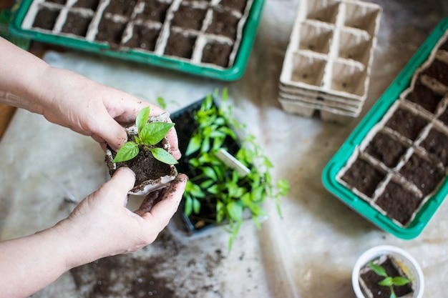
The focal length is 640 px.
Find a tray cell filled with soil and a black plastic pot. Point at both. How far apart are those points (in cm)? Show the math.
Tray cell filled with soil: at (399, 202), depth ~ 77.0 cm
Black plastic pot: at (187, 169), depth ~ 80.7 cm
Gap in the image plane ~ 25.8 cm
Depth gap = 80.7 - 77.0 = 3.7 cm
Straight-line distance = sqrt(gap in the image plane**2 + depth gap**2) = sqrt(25.8**2 + 3.7**2) = 26.1 cm
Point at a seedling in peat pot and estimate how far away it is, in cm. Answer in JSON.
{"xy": [147, 140], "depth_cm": 61.3}
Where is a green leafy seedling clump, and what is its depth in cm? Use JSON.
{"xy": [220, 173], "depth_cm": 77.6}
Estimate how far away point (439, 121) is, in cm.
79.6
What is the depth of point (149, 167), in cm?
64.2
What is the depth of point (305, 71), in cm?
86.5
